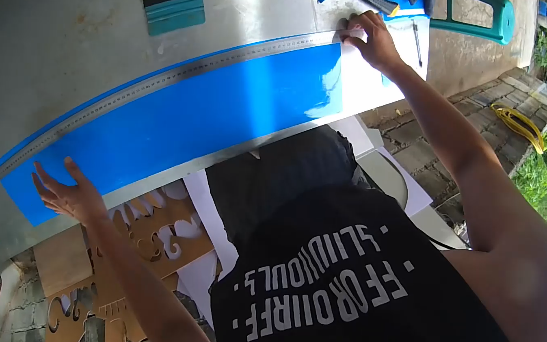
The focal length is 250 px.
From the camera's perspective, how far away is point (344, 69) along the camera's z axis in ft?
1.825

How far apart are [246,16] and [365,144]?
1.085 meters

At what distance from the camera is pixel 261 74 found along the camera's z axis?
454 mm

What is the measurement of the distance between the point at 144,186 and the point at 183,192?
2.636ft

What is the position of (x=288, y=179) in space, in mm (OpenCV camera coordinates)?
(33, 18, 537)

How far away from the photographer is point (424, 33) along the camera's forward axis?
1.700ft

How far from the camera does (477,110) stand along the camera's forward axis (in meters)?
1.704

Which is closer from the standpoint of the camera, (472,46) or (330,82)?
(330,82)

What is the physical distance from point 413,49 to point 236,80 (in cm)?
48.5

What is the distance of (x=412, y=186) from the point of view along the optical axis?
1.132 meters

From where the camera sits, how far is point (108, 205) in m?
0.471

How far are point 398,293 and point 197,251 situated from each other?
1044mm

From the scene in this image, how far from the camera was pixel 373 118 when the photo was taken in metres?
1.699

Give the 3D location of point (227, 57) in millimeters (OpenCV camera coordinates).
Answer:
(-83, -201, 408)

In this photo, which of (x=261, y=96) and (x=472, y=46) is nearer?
(x=261, y=96)

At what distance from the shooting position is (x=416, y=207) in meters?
1.071

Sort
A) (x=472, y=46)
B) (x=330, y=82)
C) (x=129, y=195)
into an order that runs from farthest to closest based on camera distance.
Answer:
(x=472, y=46), (x=330, y=82), (x=129, y=195)

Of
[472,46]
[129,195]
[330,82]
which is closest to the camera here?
[129,195]

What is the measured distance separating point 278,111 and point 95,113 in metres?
0.373

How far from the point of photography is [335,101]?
0.561 metres

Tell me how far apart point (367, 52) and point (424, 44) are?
28.9 cm

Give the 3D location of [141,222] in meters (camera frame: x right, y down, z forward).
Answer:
(-0.716, 0.272, 1.199)
